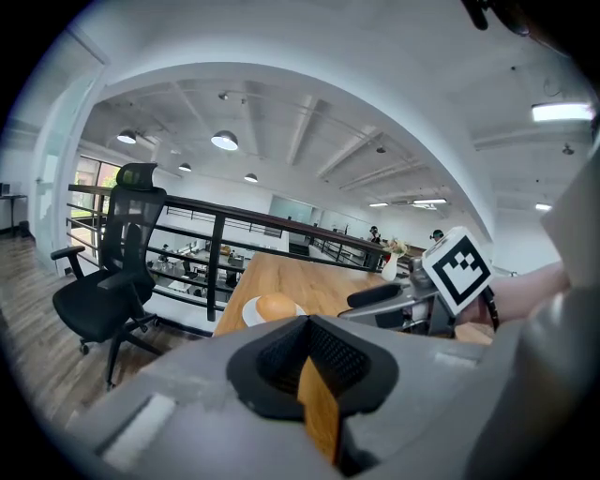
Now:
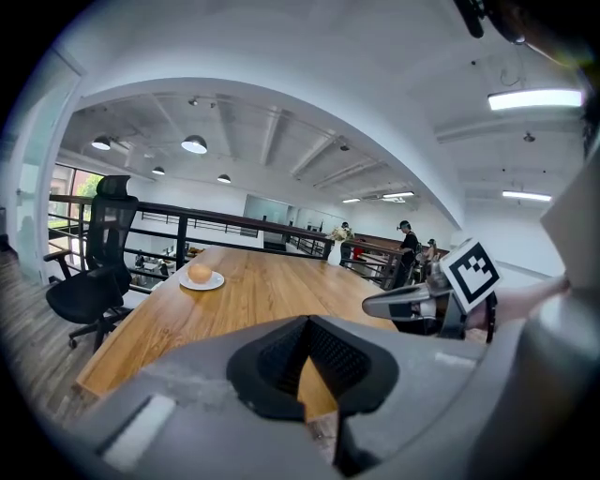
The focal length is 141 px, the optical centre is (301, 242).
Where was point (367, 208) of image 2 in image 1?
[395, 213]
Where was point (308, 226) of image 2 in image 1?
[334, 229]
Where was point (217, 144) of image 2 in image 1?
[246, 143]
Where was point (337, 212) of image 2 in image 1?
[362, 216]
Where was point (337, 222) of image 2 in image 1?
[363, 226]
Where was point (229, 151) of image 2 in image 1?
[256, 150]
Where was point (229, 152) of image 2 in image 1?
[256, 151]
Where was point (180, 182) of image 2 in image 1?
[206, 179]
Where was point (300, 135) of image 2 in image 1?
[331, 135]
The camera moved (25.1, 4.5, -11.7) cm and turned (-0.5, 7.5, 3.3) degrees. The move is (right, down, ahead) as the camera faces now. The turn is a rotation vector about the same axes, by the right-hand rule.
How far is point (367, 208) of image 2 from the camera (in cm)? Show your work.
Match in image 1: (395, 213)
Lens distortion: too large to triangulate
Depth by eye ≈ 613.7 cm
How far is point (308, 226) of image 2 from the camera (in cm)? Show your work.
Match in image 1: (334, 229)
Lens distortion: small
With the camera's turn undone = (334, 229) rotated by (0.5, -7.5, -3.3) degrees = (314, 227)
Shift in x = 314 − 308 = 6 px, too small to triangulate
Depth by eye ≈ 640.6 cm
